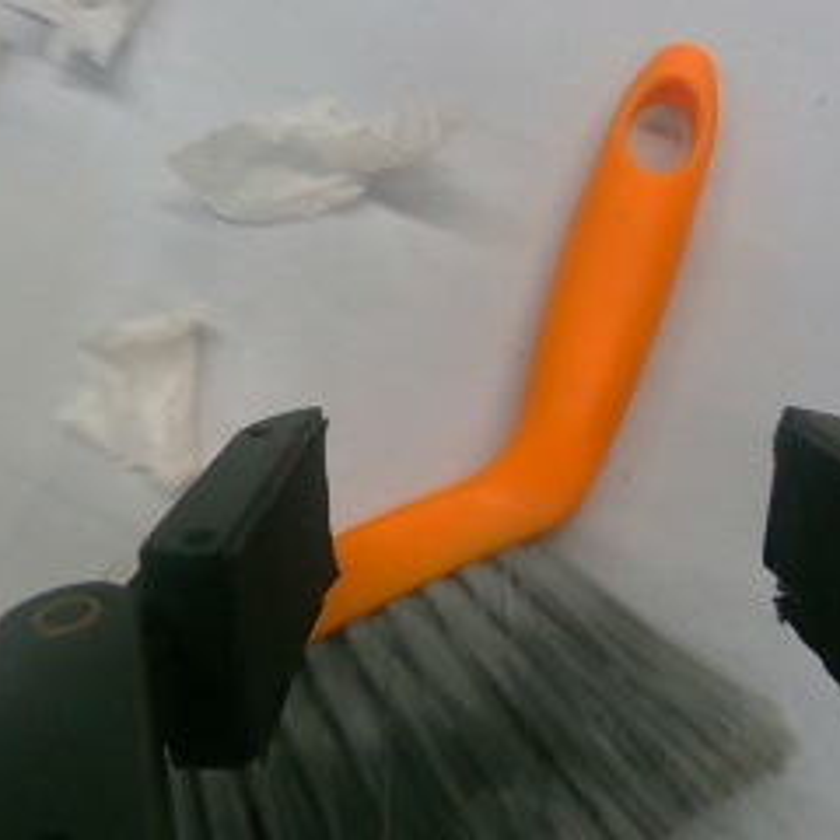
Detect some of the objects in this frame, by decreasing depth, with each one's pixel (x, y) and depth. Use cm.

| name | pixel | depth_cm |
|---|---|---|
| crumpled white tissue | [302, 162] | 17.6 |
| crumpled white tissue | [138, 404] | 15.9 |
| orange brush | [621, 253] | 15.5 |

